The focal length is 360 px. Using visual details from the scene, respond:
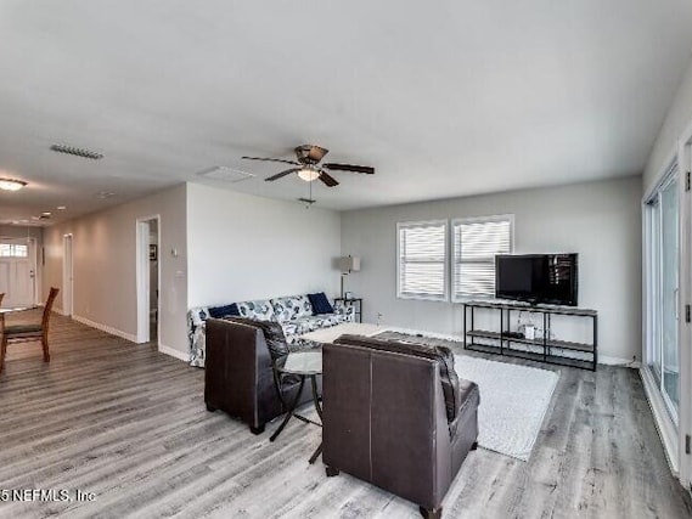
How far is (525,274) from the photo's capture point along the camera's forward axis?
203 inches

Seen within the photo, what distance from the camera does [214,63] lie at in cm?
206

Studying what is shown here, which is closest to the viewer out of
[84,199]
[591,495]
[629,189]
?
[591,495]

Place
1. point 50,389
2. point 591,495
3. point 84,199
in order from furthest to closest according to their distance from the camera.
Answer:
point 84,199 > point 50,389 > point 591,495

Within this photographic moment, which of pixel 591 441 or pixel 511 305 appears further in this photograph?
pixel 511 305

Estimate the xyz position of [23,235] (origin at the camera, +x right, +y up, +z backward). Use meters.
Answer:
(-9.12, 0.69, -10.29)

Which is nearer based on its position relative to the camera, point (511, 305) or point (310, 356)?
point (310, 356)

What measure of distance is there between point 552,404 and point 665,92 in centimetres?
280

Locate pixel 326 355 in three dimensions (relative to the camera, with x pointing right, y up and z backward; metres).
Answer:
(-0.12, -0.61, -2.29)

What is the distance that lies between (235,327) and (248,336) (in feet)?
0.64

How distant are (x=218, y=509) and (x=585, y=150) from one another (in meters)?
4.34

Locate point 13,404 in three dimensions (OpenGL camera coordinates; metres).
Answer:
(-3.25, -1.42, -3.56)

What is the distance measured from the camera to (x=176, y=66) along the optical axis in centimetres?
209

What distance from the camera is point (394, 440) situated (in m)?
2.05

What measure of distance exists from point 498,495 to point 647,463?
1.21 m

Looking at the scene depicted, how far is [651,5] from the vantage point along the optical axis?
1598 mm

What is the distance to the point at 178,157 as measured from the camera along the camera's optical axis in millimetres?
3853

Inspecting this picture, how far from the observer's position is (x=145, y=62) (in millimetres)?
2051

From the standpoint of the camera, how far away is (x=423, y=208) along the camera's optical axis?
6.56 meters

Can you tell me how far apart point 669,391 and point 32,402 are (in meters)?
6.00

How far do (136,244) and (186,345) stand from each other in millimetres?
2157

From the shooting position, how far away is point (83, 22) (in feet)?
5.62
